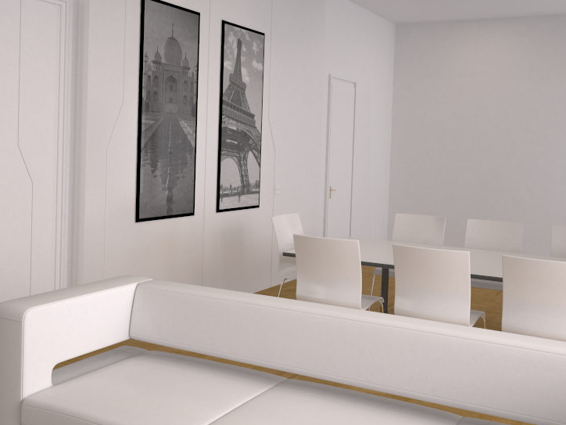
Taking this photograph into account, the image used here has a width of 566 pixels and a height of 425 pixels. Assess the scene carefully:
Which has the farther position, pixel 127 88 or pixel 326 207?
pixel 326 207

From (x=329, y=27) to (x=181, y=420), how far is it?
700 centimetres

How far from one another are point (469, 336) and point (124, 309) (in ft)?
5.06

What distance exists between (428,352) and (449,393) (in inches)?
6.1

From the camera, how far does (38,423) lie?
265 centimetres

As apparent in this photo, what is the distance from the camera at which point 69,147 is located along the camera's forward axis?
499cm

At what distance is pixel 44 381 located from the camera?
9.19 ft

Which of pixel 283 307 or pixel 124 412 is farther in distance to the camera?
pixel 283 307

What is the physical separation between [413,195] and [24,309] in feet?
28.8

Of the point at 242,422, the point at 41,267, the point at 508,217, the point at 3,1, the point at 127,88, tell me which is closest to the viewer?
the point at 242,422

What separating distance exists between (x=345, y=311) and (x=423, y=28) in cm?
870

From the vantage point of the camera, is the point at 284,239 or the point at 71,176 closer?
the point at 71,176

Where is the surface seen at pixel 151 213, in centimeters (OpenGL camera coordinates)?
(-106, -1, -559)

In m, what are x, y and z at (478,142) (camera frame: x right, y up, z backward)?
(2.91, 1.05, -10.37)

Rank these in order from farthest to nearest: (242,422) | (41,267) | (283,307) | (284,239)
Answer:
1. (284,239)
2. (41,267)
3. (283,307)
4. (242,422)

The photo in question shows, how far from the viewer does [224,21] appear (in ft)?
20.7

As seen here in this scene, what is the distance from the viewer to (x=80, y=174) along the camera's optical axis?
16.2 feet

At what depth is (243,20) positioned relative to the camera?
6613mm

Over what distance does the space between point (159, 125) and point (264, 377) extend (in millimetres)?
3086

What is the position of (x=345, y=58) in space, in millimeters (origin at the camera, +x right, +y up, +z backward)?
(846, 2071, -9233)

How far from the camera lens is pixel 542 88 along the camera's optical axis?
32.4 feet

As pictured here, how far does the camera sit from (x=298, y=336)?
2.82 m

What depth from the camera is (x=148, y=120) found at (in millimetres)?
5457
